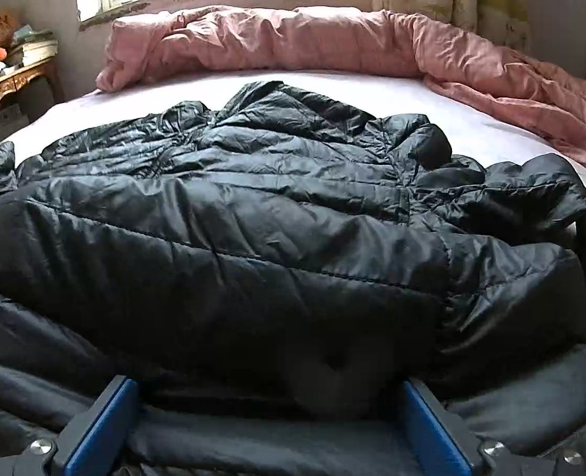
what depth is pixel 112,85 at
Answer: Approximately 76.6 centimeters.
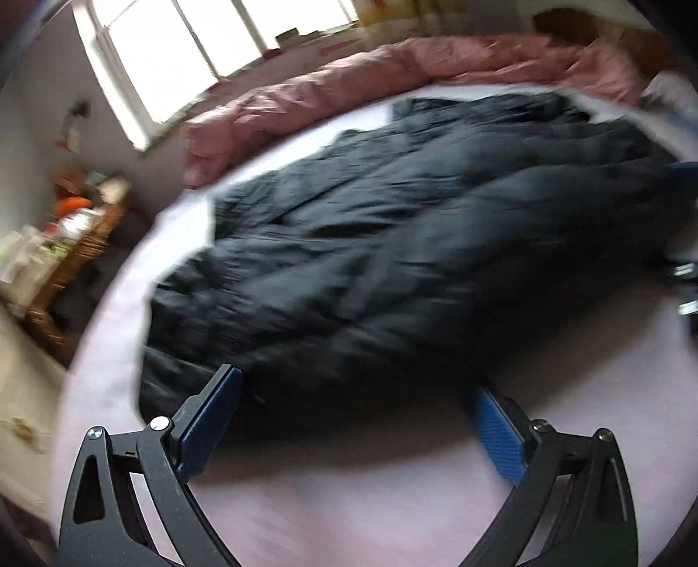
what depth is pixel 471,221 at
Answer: Approximately 9.7 centimeters.
